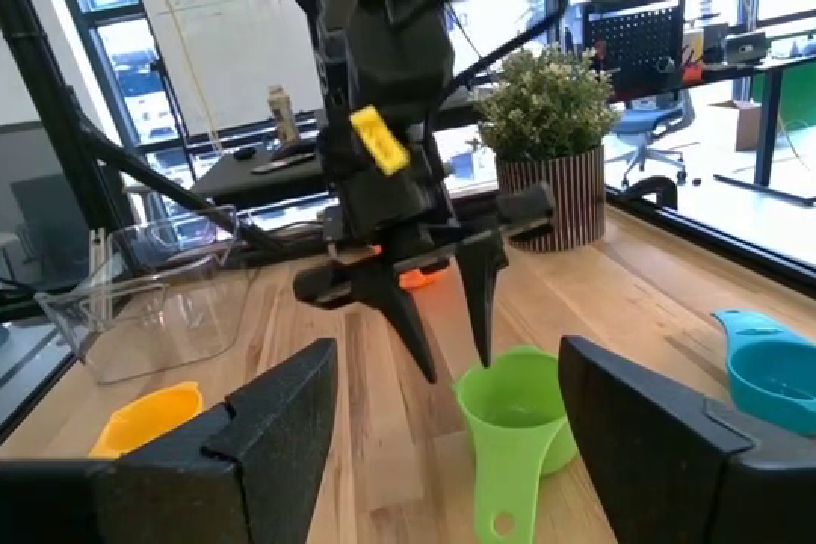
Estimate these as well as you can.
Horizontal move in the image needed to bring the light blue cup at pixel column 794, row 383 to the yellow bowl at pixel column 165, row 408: left.
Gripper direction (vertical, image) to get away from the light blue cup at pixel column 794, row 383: up.
